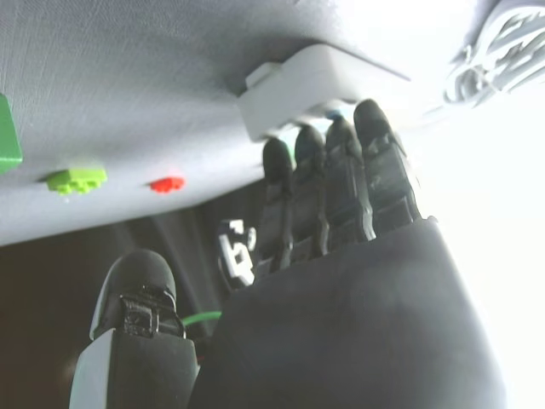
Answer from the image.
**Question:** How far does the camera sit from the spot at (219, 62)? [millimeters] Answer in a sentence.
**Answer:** The spot at (219, 62) is at a depth of 140 mm.

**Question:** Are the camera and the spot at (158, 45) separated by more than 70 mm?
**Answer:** Yep

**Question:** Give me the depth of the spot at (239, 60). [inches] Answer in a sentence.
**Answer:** The spot at (239, 60) sits 5.7 in from the camera.

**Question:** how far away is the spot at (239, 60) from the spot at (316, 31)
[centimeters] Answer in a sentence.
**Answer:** Between the spot at (316, 31) and the spot at (239, 60), the distance is 4.1 cm.

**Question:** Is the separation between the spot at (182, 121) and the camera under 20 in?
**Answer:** Yep

